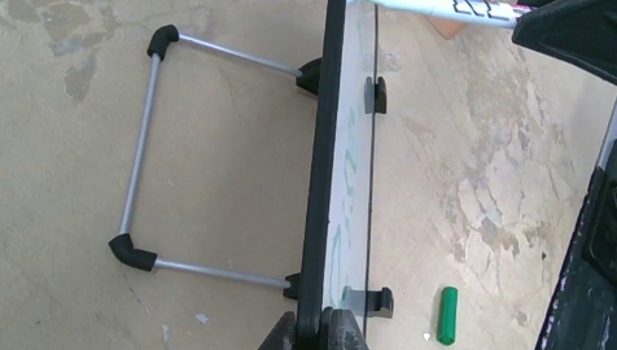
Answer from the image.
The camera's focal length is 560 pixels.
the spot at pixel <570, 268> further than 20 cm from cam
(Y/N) Y
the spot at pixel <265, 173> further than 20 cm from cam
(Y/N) Y
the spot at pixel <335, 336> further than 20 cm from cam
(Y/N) N
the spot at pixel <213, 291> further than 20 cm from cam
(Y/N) Y
